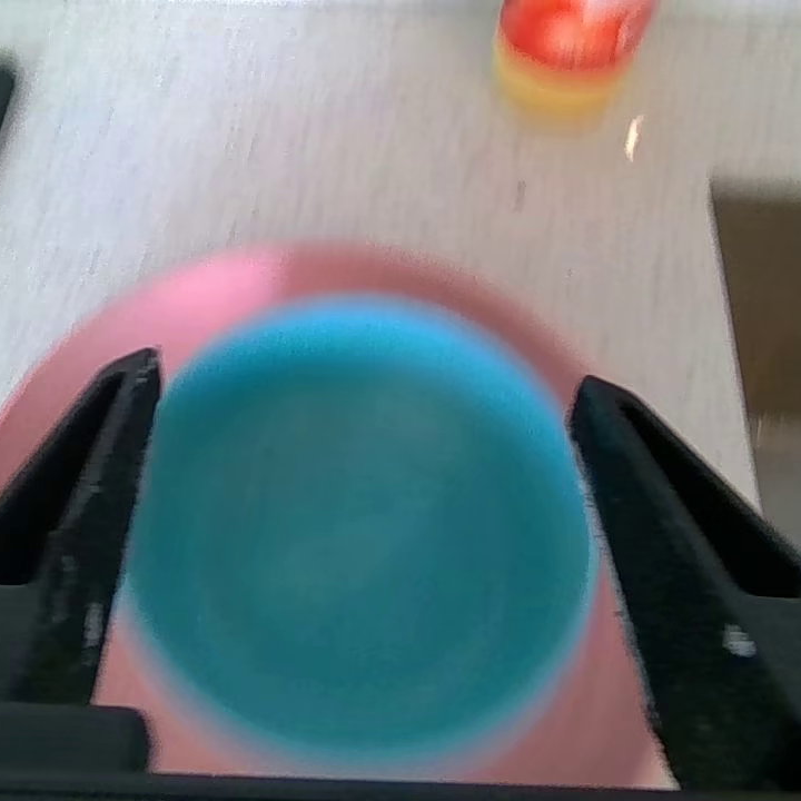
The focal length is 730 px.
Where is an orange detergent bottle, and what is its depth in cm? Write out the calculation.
Pixel: (564, 48)
Opposite edges: (494, 58), (631, 58)
Apparent span = 631 - 494 = 137 px
True span ≈ 5.0 cm
Distance from the camera = focal length * true span / apparent span = 730 * 5.0 / 137 = 26.6 cm
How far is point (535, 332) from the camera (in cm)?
24.6
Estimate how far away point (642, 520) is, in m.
0.096
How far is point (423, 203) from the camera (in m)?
0.285
